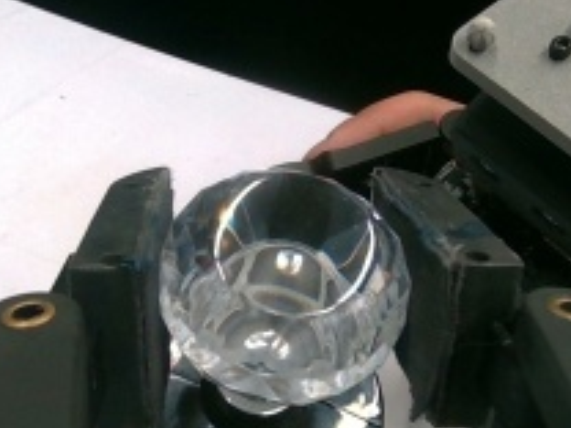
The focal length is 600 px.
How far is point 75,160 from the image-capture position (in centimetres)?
37.8

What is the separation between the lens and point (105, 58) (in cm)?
50.0

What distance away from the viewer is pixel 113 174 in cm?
37.6

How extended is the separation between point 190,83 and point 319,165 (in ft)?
1.127

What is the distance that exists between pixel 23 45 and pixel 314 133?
0.249 m

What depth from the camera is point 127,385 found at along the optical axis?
80mm

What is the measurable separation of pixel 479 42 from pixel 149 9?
802mm

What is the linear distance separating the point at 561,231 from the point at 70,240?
0.249 m

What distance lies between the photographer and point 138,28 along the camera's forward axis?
88.0 cm

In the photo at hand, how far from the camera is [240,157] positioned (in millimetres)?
428

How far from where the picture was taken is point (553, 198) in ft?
0.507

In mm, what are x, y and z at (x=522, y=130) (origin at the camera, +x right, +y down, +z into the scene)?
(61, -21, 160)

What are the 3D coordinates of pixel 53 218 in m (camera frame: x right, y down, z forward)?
(-0.131, 0.002, 0.329)

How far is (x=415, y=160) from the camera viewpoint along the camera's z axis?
0.183m

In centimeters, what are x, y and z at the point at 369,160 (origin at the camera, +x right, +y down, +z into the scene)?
(2.4, -1.5, 18.0)

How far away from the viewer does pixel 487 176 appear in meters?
0.166

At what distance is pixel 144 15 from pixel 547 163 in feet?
2.655
